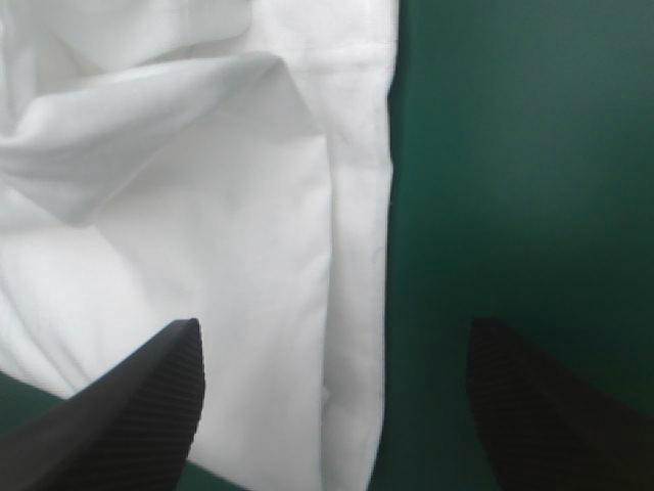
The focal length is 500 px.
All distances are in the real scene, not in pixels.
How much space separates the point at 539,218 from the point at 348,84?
6.2cm

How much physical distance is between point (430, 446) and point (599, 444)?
3.41 inches

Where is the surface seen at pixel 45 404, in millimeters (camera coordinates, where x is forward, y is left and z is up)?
(251, 138, -90)

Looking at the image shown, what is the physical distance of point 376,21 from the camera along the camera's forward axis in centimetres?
13.6

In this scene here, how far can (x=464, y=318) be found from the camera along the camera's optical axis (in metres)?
0.137

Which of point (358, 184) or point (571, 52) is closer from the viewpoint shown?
point (571, 52)

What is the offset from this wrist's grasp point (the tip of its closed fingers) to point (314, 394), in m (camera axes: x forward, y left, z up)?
(0.042, 0.005, -0.024)

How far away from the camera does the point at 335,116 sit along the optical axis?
0.484 ft

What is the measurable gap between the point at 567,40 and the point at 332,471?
0.144 meters

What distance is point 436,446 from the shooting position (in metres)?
0.146

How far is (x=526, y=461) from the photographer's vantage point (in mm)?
91

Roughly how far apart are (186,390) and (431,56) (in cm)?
10.2

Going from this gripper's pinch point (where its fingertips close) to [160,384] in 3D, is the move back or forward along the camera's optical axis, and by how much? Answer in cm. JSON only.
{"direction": "back", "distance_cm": 2.6}

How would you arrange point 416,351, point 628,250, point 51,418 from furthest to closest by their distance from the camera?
point 416,351 > point 628,250 > point 51,418

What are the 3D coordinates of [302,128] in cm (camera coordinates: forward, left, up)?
(15.5, 0.7, 2.9)

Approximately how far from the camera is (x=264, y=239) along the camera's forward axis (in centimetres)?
16.9

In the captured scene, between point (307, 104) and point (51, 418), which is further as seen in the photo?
point (307, 104)

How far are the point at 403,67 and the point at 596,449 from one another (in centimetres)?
10.2

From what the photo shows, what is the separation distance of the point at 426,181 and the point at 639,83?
0.173 feet

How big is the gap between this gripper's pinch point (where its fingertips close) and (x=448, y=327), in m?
0.037

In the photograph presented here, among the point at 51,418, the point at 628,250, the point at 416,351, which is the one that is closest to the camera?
the point at 51,418

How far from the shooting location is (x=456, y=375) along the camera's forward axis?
140 millimetres

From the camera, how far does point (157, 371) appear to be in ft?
0.309

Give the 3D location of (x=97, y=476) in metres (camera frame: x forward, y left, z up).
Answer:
(0.071, 0.032, -0.036)

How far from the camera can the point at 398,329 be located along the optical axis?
0.149m

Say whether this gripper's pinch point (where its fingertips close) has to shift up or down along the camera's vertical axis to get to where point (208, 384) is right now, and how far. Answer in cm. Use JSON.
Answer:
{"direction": "down", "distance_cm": 2.9}
